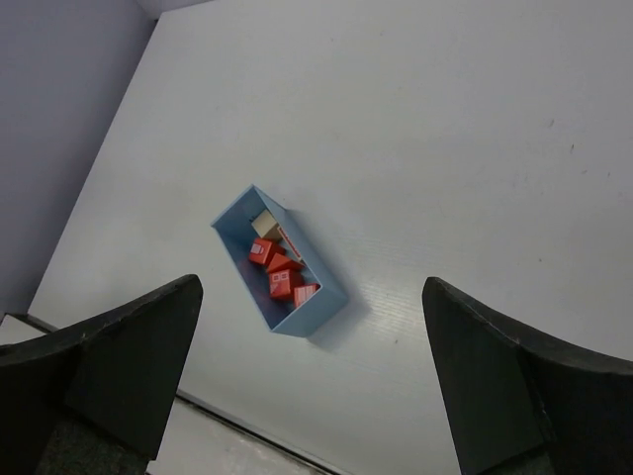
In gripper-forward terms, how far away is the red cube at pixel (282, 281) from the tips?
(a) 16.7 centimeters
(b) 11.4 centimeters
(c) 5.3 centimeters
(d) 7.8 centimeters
a
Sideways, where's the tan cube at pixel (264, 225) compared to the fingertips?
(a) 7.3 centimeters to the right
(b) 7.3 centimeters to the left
b
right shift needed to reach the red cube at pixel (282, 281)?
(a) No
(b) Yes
a
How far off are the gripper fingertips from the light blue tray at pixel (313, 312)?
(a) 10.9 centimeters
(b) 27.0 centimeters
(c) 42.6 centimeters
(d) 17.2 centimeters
b
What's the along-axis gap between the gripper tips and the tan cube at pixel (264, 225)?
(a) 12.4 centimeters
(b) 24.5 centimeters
b
